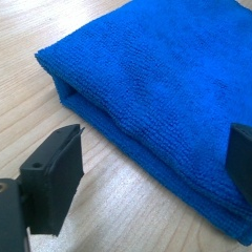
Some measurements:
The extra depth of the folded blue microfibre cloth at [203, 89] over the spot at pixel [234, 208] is 4 centimetres.
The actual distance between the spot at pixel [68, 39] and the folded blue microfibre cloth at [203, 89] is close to 8 centimetres.
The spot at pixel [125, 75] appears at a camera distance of 11 centimetres.
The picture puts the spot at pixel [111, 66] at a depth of 11 centimetres.
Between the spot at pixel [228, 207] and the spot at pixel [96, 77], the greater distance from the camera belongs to the spot at pixel [96, 77].
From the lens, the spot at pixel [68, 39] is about 13 centimetres away.
